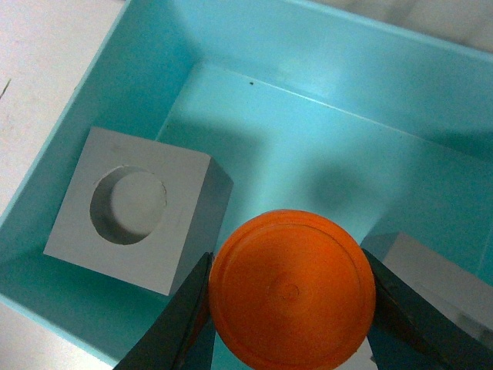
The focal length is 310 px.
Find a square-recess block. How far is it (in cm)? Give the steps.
Location: (144, 204)
Edge pixels: (69, 185), (217, 235)
Span in pixels = √((217 - 69)² + (235 - 185)²) = 156 px
Actual span ≈ 11.4 cm
Depth = focal length × actual span / span in pixels = 310 × 11.4 / 156 = 22.7 cm
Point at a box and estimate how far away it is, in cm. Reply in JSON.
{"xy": [350, 119], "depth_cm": 27.9}
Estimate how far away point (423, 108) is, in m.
0.231
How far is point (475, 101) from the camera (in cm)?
20.2
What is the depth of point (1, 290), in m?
0.173
